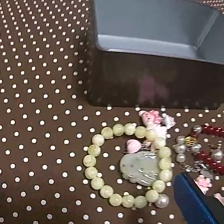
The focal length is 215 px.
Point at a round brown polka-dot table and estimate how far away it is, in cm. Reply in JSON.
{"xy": [18, 90], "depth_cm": 19.4}
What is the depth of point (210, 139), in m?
0.187
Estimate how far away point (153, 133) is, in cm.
17.0
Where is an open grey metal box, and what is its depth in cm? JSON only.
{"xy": [161, 46], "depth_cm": 23.9}
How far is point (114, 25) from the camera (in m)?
0.222
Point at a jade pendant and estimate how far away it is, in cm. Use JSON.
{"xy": [138, 165], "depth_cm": 16.1}
